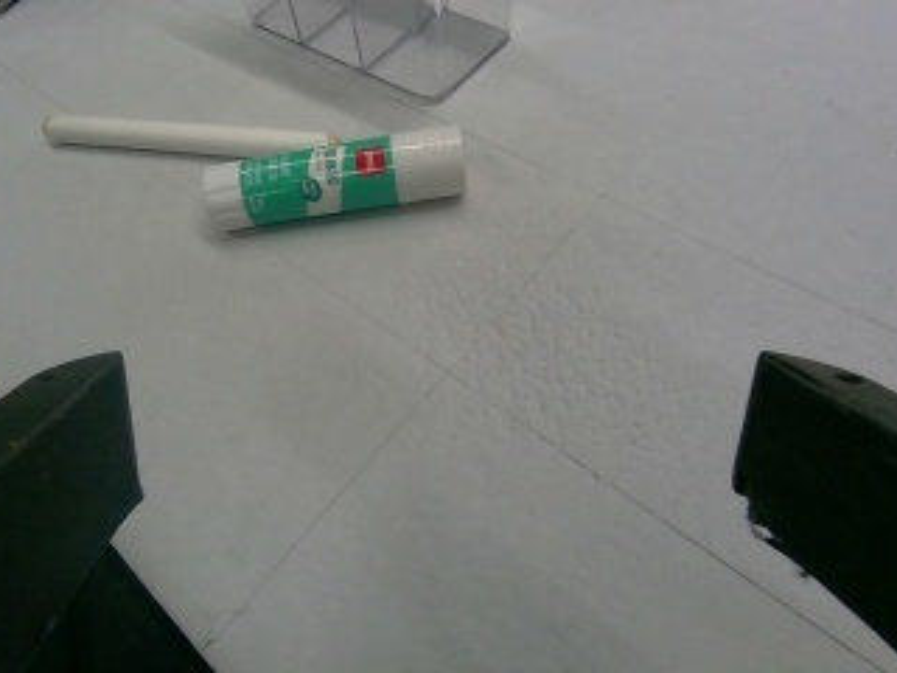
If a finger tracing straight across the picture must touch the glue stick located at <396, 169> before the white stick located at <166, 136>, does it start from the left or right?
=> right
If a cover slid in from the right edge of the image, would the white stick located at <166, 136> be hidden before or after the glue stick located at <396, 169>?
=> after
